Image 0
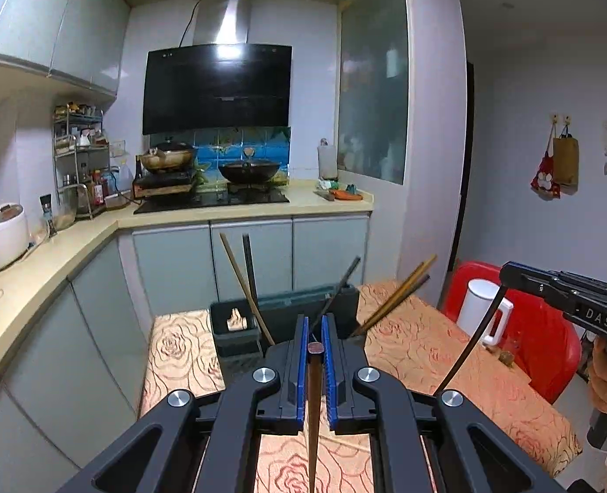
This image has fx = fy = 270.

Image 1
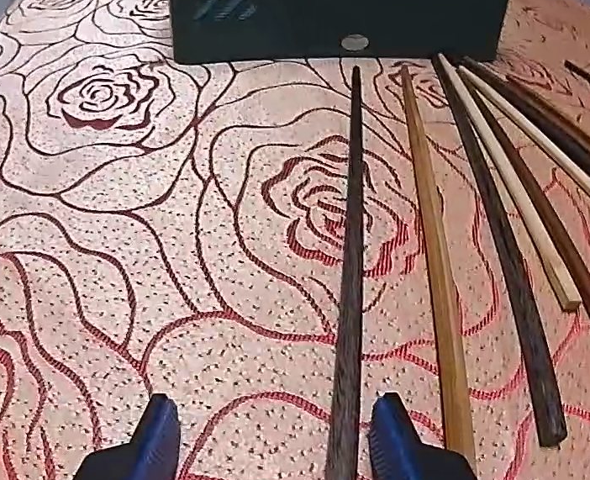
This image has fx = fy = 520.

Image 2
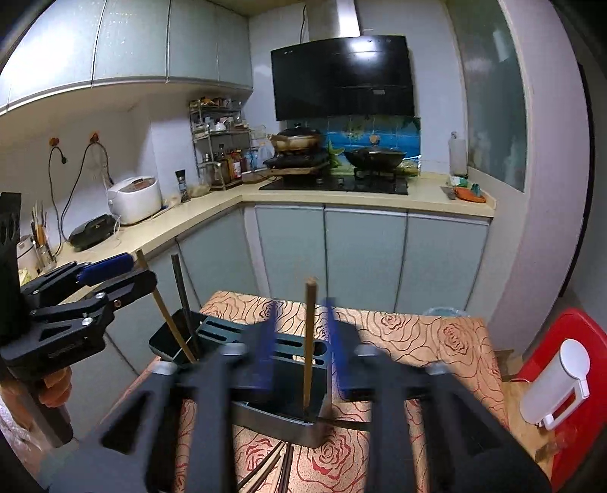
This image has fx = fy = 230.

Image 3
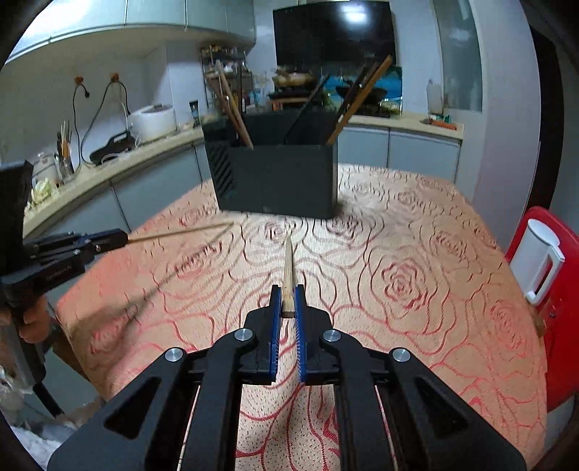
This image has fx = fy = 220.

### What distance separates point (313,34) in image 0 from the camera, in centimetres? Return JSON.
{"result_cm": 137.0}

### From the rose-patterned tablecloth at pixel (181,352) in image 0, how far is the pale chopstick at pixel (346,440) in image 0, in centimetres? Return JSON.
{"result_cm": 34.4}

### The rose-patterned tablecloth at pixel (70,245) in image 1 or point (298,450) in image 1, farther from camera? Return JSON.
{"result": "rose-patterned tablecloth at pixel (70,245) in image 1"}

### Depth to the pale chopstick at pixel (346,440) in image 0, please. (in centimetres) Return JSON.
{"result_cm": 30.3}

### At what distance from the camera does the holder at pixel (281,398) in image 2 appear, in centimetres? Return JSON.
{"result_cm": 24.1}

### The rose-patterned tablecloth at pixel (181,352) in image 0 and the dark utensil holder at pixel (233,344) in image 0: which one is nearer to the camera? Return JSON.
{"result": "dark utensil holder"}

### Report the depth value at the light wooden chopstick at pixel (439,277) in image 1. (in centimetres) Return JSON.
{"result_cm": 16.6}

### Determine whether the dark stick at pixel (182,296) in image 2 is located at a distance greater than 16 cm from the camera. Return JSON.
{"result": true}

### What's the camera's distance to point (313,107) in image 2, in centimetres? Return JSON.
{"result_cm": 120.7}

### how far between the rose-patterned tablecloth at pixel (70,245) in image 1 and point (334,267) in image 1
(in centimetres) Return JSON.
{"result_cm": 9.1}

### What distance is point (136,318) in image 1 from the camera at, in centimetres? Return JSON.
{"result_cm": 14.8}

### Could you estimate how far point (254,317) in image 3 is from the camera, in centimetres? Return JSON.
{"result_cm": 9.3}

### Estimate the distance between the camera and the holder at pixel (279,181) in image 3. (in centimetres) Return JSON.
{"result_cm": 32.7}

